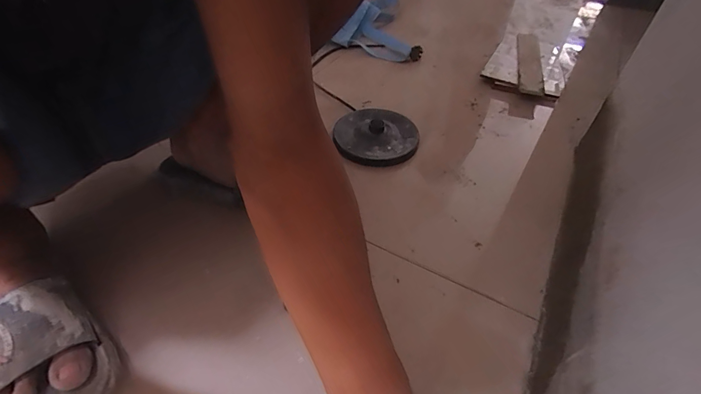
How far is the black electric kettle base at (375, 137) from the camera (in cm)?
64.2
